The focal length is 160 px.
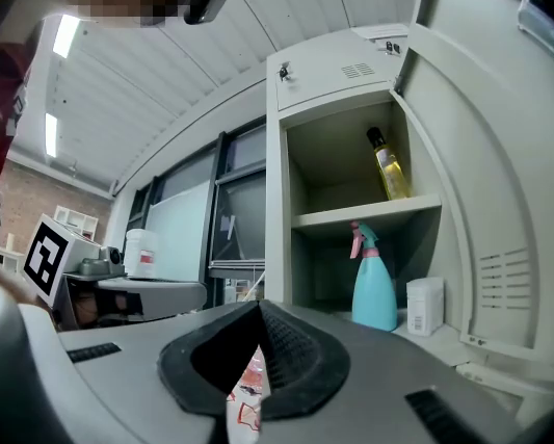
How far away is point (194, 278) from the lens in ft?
4.30

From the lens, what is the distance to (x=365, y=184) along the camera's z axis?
58.0 centimetres

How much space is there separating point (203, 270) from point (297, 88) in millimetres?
1301

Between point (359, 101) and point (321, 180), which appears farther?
point (321, 180)

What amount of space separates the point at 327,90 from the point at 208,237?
1270mm

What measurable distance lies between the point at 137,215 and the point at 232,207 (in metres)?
2.26

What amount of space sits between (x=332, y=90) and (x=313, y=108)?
64 millimetres

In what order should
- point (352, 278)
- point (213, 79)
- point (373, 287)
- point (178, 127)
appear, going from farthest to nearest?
point (178, 127)
point (213, 79)
point (352, 278)
point (373, 287)

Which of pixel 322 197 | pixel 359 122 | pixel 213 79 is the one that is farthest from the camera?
pixel 213 79

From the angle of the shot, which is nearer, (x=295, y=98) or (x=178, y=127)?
(x=295, y=98)

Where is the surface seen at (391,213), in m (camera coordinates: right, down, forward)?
(0.189, -0.014, 0.233)

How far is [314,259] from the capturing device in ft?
1.94

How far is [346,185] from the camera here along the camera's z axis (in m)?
0.61

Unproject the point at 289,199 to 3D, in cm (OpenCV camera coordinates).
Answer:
(2.2, -4.0, 27.4)

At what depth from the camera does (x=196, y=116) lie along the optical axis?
4.935 feet

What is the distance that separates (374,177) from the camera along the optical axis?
0.55 m

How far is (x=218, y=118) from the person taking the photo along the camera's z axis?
149.4 cm

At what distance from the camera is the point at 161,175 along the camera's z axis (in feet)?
7.70

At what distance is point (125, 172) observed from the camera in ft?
7.99

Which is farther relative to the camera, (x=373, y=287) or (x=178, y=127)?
(x=178, y=127)

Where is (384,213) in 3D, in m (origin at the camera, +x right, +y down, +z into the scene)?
(0.176, -0.014, 0.235)

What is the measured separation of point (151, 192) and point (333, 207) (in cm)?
297.5

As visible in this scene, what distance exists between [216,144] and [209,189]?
0.78 metres
